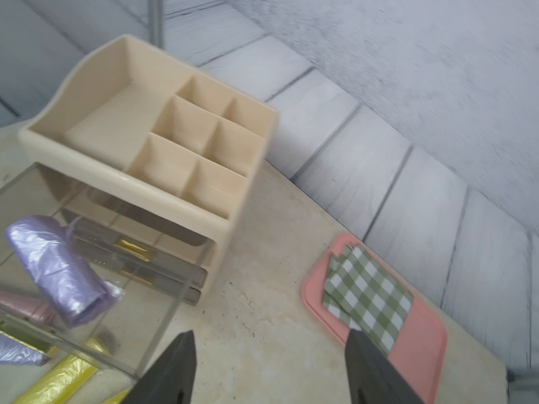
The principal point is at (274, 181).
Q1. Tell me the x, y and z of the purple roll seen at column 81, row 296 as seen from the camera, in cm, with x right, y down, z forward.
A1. (-16.7, 8.3, 21.7)

